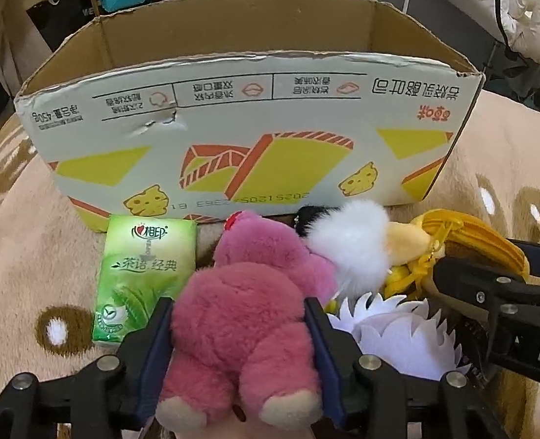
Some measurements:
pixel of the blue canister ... Blue canister not visible.
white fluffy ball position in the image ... (x=355, y=241)
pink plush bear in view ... Yes.
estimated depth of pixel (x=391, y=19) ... 19.9 cm.
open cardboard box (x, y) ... (x=253, y=122)
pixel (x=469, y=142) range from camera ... 27.4 cm.
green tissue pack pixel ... (x=140, y=271)
